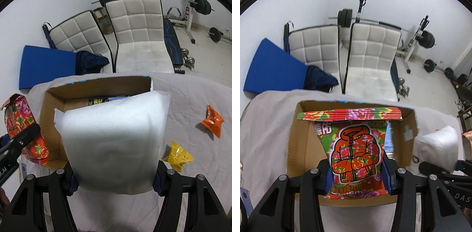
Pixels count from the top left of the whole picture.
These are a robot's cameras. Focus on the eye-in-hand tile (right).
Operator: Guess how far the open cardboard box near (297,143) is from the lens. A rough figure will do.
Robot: 258 mm or so.
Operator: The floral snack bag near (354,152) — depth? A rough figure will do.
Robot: Approximately 91 mm.
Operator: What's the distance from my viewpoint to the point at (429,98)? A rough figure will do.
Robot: It's about 1445 mm away.
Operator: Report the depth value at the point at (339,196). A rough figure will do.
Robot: That's 91 mm.
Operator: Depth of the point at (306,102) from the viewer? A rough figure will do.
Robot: 273 mm or so.
